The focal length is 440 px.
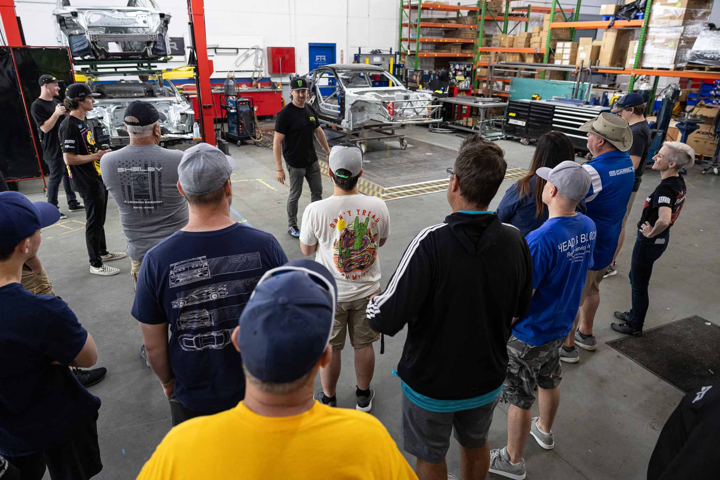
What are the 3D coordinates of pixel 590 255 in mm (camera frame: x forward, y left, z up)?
(2486, -1301, -87)

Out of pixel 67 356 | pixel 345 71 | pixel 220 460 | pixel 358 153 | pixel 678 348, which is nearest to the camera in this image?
pixel 220 460

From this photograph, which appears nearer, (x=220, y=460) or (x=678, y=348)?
(x=220, y=460)

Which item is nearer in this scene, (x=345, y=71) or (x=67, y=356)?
(x=67, y=356)

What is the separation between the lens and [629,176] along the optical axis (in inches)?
132

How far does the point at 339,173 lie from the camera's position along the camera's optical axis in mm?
2799

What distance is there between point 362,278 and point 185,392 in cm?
130

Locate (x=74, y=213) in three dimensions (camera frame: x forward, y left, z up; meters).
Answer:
(7.10, 4.60, 0.42)

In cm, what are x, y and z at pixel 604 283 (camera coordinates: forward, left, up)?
(520, -289, -51)

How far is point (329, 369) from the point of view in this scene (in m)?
2.99

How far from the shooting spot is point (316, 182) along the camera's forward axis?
6066 mm

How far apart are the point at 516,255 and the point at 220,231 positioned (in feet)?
4.13

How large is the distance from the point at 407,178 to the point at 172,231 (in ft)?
20.6

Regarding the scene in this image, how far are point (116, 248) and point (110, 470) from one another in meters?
3.81

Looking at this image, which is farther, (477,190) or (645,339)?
(645,339)

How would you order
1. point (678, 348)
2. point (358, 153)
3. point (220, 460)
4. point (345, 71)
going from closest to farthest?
1. point (220, 460)
2. point (358, 153)
3. point (678, 348)
4. point (345, 71)

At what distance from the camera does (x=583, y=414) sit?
3.23 metres

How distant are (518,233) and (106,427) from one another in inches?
117

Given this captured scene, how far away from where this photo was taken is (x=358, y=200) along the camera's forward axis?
2799 mm

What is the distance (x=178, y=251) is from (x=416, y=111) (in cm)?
953

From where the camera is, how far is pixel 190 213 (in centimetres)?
183

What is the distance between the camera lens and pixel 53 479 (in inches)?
81.6

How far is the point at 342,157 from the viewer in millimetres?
2832
